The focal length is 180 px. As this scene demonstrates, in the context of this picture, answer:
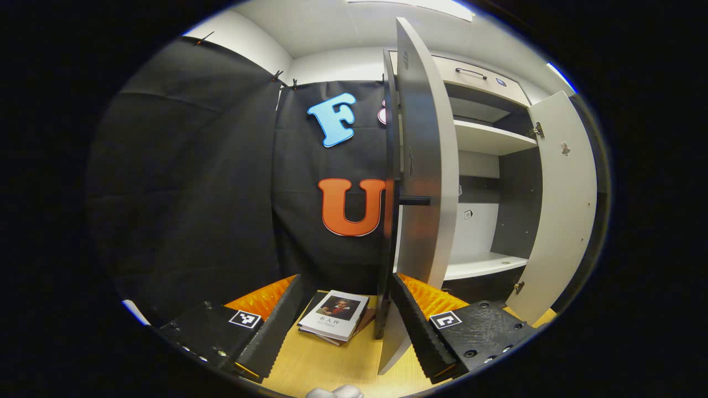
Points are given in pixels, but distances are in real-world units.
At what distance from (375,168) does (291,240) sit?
1.833 feet

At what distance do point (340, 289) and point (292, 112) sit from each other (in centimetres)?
108.3

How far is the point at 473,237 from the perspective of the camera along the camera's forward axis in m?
0.592

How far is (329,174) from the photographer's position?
802 millimetres

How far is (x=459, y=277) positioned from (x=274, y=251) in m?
0.760

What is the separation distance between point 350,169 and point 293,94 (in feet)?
2.004

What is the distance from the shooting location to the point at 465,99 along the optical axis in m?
0.392

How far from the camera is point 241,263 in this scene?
58.9 cm

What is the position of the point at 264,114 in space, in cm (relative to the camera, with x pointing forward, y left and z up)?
(67.6, 42.2, 47.2)

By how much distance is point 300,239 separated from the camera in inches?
31.46

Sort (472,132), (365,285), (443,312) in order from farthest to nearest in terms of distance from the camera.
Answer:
(365,285), (472,132), (443,312)

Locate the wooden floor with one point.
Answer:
(331,360)

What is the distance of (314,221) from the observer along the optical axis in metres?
0.798

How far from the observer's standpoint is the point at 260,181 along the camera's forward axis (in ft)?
2.299

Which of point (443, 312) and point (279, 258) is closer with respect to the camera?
point (443, 312)

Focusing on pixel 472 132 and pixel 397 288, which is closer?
pixel 397 288

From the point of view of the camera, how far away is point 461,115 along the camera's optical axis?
0.550 m

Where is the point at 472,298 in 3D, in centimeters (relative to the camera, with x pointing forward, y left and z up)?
(46.4, -45.9, -42.3)
